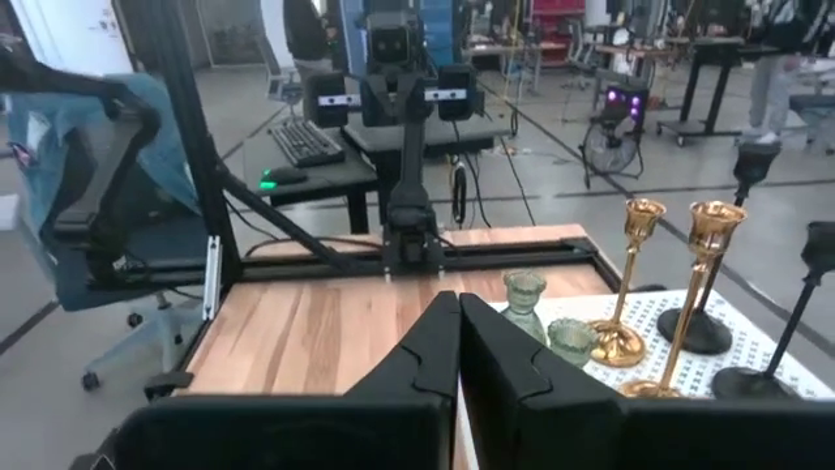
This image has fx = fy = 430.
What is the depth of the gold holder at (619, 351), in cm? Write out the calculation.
Actual size ≈ 16.6 cm
Edges: (613, 366), (636, 199)
Size in pixels = √((636 − 613)² + (366 − 199)²) = 169 px
Depth = focal length × actual size ÷ size in pixels = 430 × 16.6 ÷ 169 = 42.2 cm
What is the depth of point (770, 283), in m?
2.28
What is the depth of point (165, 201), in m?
1.91
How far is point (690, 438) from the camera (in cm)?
3.5
